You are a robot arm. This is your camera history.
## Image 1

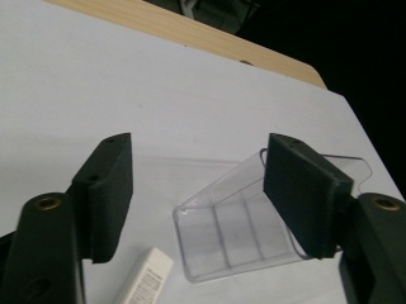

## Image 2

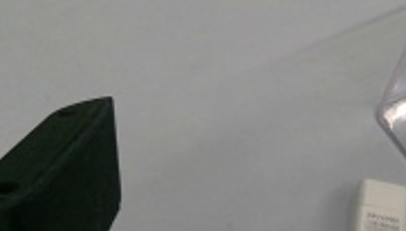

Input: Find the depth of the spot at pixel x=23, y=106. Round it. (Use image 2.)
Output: 0.24 m.
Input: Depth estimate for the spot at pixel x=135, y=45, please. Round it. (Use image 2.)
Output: It's 0.25 m away.
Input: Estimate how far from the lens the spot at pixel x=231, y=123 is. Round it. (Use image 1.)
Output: Approximately 0.32 m.
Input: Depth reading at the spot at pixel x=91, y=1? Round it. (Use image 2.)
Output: The spot at pixel x=91, y=1 sits about 0.27 m away.
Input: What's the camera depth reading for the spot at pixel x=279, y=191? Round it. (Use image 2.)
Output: Around 0.21 m.
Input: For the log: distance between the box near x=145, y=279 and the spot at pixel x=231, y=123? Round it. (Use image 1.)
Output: Approximately 0.20 m.
